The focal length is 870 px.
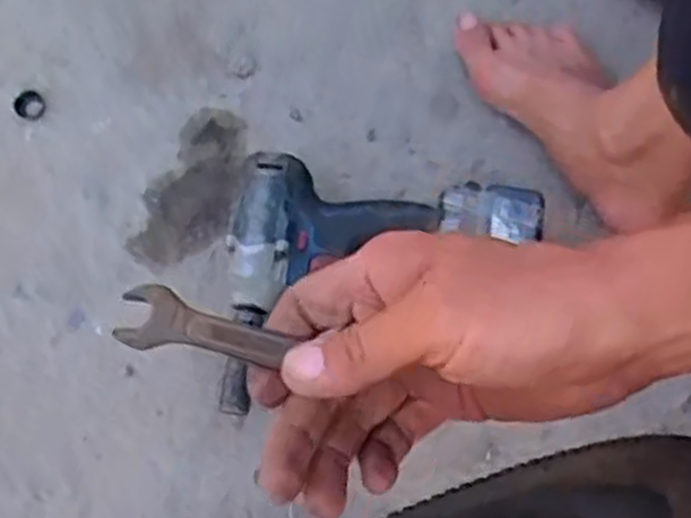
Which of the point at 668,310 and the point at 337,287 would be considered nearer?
the point at 668,310

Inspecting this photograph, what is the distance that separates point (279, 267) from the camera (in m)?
0.664

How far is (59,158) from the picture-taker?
2.463ft

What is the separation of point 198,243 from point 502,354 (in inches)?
18.74

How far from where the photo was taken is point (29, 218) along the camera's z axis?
732 mm

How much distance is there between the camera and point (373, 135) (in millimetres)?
759

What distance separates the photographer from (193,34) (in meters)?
0.795

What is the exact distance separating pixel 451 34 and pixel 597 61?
129 mm

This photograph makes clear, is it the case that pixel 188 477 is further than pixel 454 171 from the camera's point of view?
No

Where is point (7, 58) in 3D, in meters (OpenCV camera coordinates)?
(-0.305, -0.181, 0.780)

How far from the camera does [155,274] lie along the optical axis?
2.371 ft

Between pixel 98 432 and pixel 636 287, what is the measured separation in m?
0.491

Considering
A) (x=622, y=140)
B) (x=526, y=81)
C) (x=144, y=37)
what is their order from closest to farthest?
(x=622, y=140), (x=526, y=81), (x=144, y=37)

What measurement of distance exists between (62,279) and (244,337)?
0.420 metres

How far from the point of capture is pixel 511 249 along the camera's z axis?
30.1cm

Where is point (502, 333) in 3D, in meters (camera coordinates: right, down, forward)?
(0.052, 0.024, 0.285)

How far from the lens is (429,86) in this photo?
751 mm

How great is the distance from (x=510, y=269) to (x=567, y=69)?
0.502 meters

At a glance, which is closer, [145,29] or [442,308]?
[442,308]

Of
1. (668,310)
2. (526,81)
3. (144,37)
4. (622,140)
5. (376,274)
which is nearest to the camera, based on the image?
(668,310)

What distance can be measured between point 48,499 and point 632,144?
514mm

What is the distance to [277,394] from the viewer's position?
330 mm

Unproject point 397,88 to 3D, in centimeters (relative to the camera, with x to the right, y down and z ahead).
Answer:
(4.6, -14.9, 76.2)
